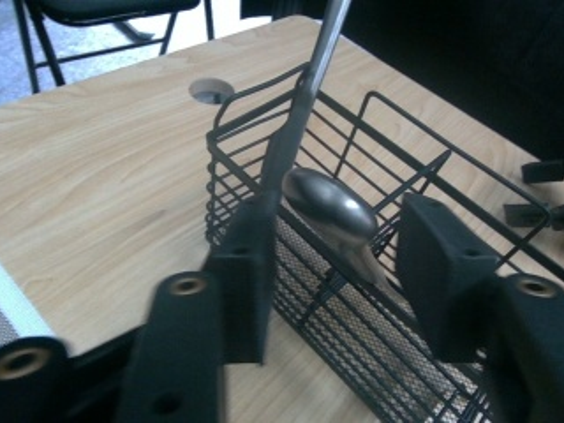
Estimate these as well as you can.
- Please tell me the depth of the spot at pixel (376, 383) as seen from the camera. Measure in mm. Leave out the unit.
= 257
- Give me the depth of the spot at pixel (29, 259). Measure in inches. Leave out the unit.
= 10.9
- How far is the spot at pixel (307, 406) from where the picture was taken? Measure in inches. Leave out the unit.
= 9.6
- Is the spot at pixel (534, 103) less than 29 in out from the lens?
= no
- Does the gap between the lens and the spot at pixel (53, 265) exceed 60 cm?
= no
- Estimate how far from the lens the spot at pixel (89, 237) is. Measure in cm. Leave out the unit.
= 29.6
